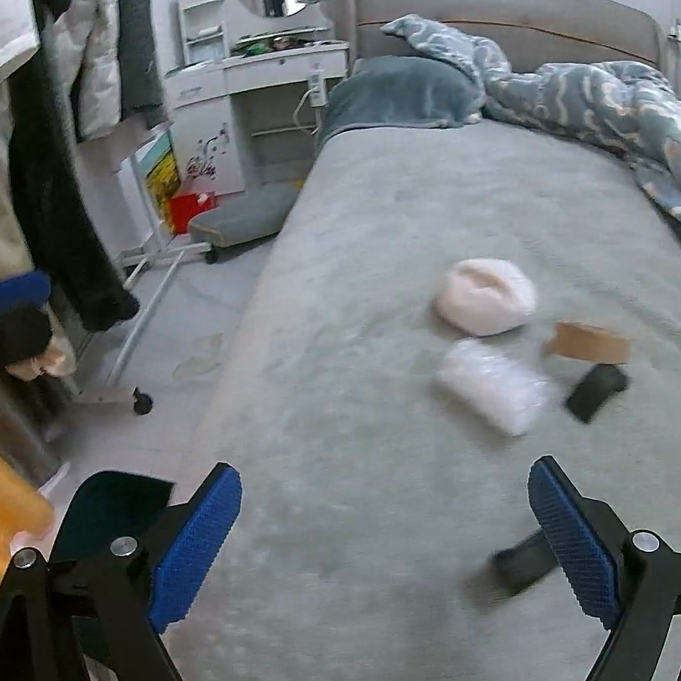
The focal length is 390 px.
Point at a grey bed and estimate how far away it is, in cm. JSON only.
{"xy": [384, 228], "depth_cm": 39.8}
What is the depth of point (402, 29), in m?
1.012
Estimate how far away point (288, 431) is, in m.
0.219
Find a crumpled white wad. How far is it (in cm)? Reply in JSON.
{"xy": [486, 296], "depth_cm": 24.8}
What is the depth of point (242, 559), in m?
0.161
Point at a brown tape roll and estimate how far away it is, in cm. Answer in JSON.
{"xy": [590, 342], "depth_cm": 22.1}
